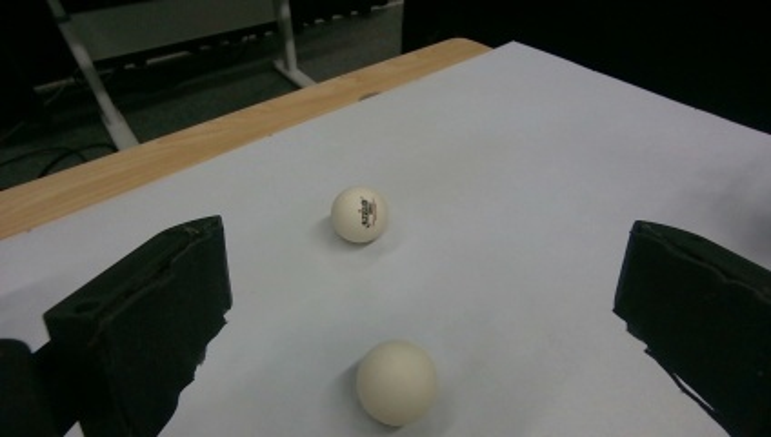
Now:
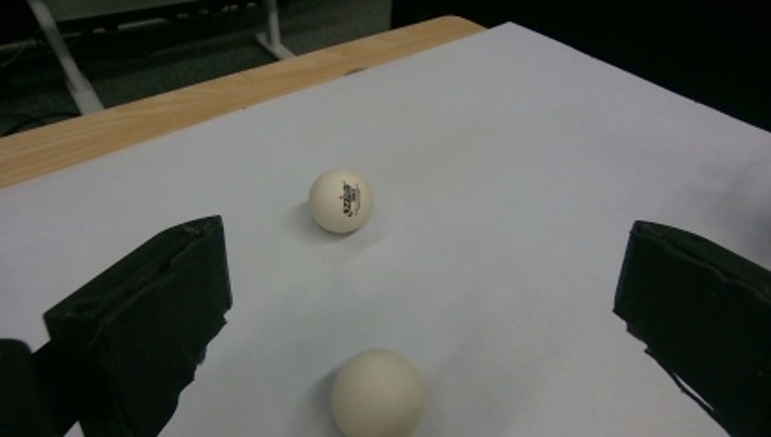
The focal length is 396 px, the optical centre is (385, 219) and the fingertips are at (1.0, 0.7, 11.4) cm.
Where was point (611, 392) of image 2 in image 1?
[618, 391]
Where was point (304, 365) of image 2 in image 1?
[329, 359]
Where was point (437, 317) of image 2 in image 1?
[450, 317]
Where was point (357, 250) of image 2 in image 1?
[375, 258]
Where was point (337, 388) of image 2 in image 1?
[360, 375]
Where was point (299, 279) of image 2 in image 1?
[323, 284]
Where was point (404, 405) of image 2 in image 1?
[421, 388]
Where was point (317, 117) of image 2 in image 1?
[336, 140]
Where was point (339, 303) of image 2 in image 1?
[360, 305]
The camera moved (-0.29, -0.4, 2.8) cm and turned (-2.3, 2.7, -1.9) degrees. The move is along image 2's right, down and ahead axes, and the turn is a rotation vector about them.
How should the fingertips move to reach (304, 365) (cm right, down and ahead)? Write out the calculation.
In image 1: (329, 359)
Lens distortion: small
Corrected for the turn = (329, 359) rotated by (2.3, -2.7, 1.9) degrees = (306, 340)
Parallax in y = 340 − 365 = -25 px
Pixels from centre = 340 − 219 = 121 px
Depth = (focal length × move down − pixels from centre × move ahead) / parallax = (396 × (-0.4) − 121 × 2.8) / (-25) = (-158.4 − 338.8) / (-25) = -497.2 / (-25) = 19.9 cm
Right of the camera = (x − centre x) × depth / focal length = (304 − 385) × 19.9 / 396 = -4.1 cm
Down from the camera = (y − centre y) × depth / focal length = (365 − 219) × 19.9 / 396 = 7.3 cm
From the fingertips = (right, down, depth) − fingertips = (-4.1, 7.3, 19.9) − (1.0, 0.7, 11.4) = (-5.1, 6.6, 8.5) cm
Is that point where the fingertips would close? no
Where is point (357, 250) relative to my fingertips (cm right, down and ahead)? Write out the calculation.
In image 1: (375, 258)
Lens distortion: small
Corrected for the turn = (375, 258) rotated by (2.3, -2.7, 1.9) degrees = (355, 241)
Parallax in y = 241 − 250 = -9 px, too small to triangulate
Estimated depth ≈ 25.1 cm
Right of the camera = (x − centre x) × depth / focal length = (357 − 385) × 25.1 / 396 = -1.8 cm
Down from the camera = (y − centre y) × depth / focal length = (250 − 219) × 25.1 / 396 = 2.0 cm
From the fingertips = (right, down, depth) − fingertips = (-1.8, 2.0, 25.1) − (1.0, 0.7, 11.4) = (-2.8, 1.3, 13.7) cm
Is that point where the fingertips would close? no
